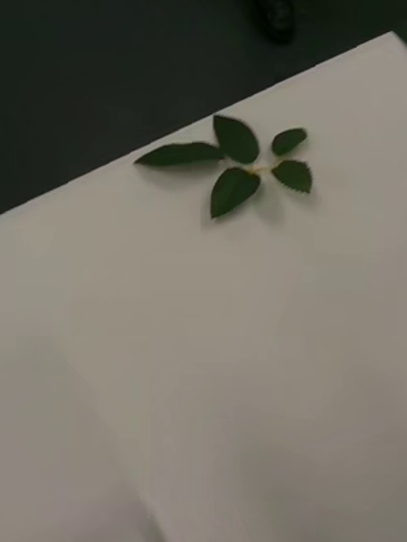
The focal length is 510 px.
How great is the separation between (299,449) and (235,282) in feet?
0.43

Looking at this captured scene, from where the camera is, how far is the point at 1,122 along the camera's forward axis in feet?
4.28

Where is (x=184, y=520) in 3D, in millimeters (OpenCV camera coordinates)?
(-12, 164, 336)

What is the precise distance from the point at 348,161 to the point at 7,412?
13.40 inches

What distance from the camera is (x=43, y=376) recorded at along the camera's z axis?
14.29 inches

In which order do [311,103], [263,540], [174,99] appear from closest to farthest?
[263,540] < [311,103] < [174,99]

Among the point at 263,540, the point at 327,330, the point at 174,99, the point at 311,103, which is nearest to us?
the point at 263,540

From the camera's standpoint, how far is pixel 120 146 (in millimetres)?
1306

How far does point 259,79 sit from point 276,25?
188 mm

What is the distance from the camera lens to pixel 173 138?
0.44m

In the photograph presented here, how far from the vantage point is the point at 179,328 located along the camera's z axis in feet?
1.25

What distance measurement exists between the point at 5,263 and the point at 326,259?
0.25 metres

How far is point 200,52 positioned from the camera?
1.43 metres

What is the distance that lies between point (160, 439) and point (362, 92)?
0.36 meters

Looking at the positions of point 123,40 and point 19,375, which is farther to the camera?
point 123,40

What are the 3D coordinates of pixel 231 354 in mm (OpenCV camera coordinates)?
(21, 62, 376)

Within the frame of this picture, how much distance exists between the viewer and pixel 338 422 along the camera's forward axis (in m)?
0.36

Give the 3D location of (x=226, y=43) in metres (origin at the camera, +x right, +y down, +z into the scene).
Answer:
(0.066, -0.668, 1.450)

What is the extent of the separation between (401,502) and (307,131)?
0.31 meters

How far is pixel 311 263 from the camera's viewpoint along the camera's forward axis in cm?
40.5

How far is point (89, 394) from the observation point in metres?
0.36

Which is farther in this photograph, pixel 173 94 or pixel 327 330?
pixel 173 94

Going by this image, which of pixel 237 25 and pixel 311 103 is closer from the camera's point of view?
pixel 311 103
